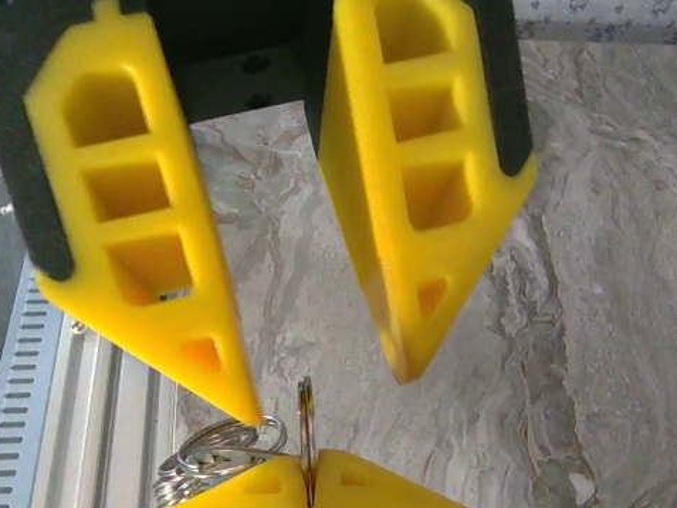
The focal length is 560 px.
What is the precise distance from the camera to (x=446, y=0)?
85 millimetres

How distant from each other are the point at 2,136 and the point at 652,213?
60.8cm

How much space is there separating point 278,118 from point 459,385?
0.319 metres

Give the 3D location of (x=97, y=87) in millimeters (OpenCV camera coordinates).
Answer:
(-35, -24, 79)

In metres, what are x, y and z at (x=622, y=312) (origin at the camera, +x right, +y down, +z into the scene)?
(0.246, 0.052, 0.494)

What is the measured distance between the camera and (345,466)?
0.084m

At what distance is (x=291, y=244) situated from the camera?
0.487 m

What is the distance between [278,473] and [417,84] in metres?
0.062

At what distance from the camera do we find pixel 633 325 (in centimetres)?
48.8

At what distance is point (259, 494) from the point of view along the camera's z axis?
0.075 metres

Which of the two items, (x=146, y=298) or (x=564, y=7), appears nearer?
(x=146, y=298)

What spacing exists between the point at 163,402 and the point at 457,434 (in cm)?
21.8

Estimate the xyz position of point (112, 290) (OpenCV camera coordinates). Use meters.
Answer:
(-0.033, 0.005, 0.078)

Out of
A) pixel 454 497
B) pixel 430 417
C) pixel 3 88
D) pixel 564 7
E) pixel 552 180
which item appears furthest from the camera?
pixel 564 7

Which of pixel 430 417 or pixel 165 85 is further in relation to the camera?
pixel 430 417

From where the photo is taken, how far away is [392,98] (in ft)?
0.281

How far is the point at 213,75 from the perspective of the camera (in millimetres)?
123

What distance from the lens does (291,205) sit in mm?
512

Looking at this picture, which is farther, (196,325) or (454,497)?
(454,497)

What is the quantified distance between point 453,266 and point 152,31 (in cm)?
5.6

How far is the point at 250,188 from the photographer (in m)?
0.516

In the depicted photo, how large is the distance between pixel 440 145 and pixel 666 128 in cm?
67.1

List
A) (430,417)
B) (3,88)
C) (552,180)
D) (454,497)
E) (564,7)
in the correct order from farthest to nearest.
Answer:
(564,7) > (552,180) > (430,417) > (454,497) > (3,88)
